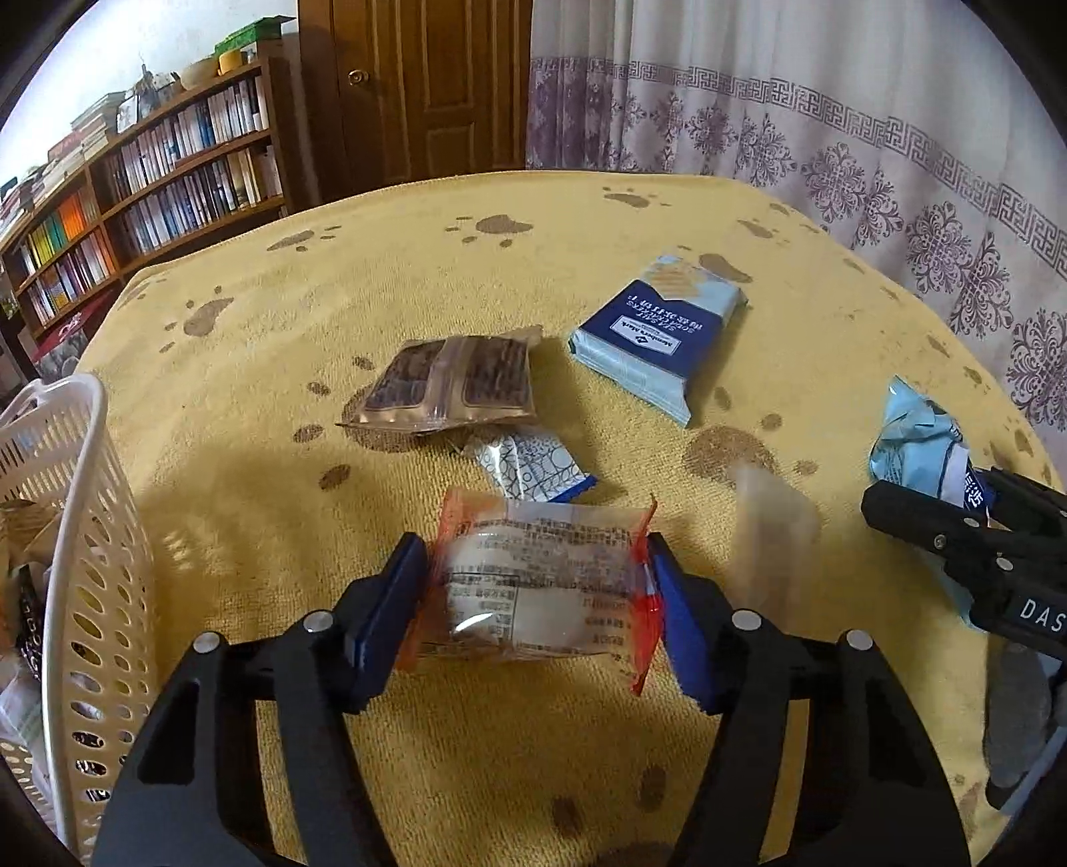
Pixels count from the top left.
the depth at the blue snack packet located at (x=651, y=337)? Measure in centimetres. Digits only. 17.1
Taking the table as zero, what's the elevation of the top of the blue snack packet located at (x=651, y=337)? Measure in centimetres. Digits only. 1.6
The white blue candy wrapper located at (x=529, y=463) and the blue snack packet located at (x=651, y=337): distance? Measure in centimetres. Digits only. 8.4
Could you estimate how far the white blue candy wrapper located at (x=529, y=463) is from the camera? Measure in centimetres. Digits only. 13.1
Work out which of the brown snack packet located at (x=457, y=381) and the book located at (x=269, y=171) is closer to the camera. brown snack packet
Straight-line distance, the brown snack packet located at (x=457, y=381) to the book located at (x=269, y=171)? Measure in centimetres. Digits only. 143.6
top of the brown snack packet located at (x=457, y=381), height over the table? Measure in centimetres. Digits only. 2.4
